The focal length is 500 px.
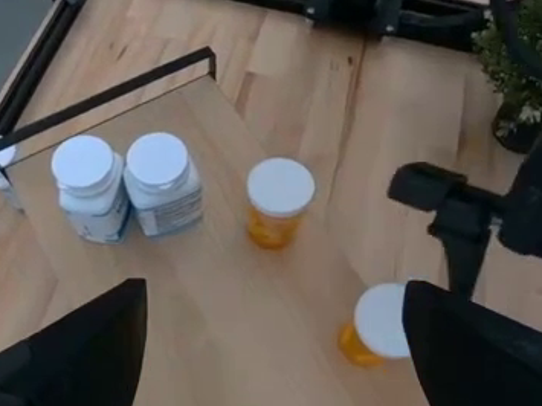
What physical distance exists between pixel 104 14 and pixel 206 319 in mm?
502

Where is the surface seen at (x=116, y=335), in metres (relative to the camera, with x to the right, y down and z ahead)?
(-0.026, 0.022, 0.082)

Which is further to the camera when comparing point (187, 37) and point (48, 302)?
point (187, 37)

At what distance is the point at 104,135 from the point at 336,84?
13.38 inches

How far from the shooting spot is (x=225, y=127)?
16.91 inches

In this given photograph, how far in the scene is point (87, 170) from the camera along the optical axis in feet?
1.01

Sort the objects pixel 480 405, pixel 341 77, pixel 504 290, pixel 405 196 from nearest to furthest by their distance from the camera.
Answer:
pixel 480 405, pixel 405 196, pixel 504 290, pixel 341 77

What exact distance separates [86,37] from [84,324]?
0.66m

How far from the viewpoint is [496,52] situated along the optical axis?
522mm

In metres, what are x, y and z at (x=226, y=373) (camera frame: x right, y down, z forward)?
(-0.031, 0.119, 0.338)

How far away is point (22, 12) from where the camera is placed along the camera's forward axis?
175.0 cm

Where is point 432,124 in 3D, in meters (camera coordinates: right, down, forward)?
(0.200, -0.097, 0.633)

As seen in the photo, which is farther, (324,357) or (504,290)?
(504,290)

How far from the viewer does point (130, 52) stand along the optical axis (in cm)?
64.6

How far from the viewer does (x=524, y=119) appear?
511mm

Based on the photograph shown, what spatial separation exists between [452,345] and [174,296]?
0.29 meters

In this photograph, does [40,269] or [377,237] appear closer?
[40,269]

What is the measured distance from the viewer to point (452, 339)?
0.292 feet

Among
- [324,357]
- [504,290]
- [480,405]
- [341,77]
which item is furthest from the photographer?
[341,77]

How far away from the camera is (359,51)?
67.7 centimetres

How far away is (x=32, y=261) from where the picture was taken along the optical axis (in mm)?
510

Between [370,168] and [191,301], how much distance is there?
1.034ft

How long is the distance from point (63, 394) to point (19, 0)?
208.1cm
